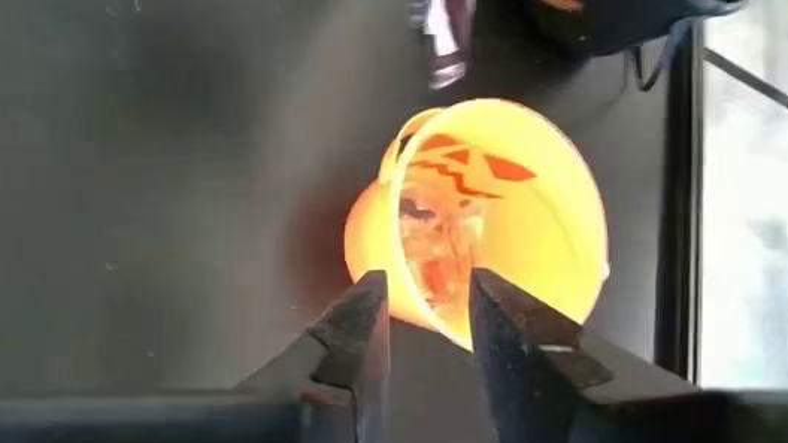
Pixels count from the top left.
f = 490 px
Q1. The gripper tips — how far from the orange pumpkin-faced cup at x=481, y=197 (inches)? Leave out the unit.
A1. 9.9

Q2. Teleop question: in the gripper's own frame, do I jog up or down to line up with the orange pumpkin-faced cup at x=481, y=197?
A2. down

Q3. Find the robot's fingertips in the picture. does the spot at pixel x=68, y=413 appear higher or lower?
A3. lower

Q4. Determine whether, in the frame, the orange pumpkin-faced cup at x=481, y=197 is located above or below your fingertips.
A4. above

